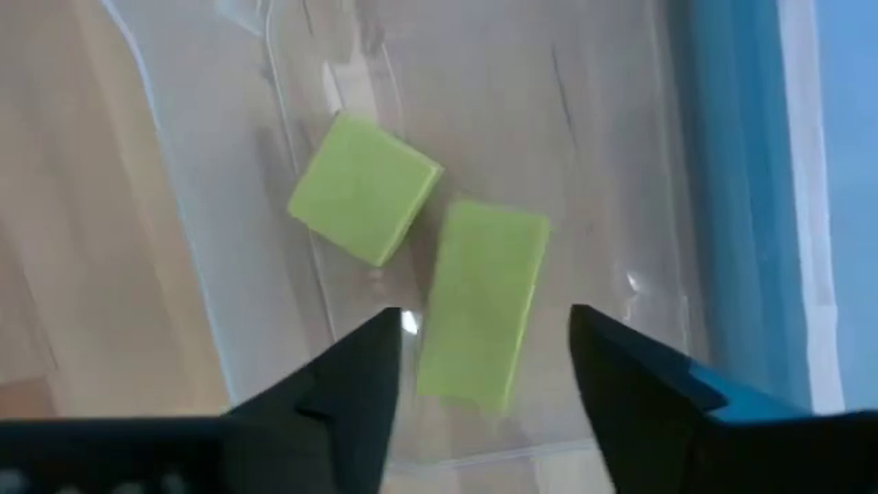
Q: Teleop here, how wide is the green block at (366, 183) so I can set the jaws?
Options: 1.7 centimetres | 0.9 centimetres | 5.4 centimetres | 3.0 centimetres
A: 3.0 centimetres
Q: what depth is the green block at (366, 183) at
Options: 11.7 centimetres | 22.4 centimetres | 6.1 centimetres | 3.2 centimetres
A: 11.7 centimetres
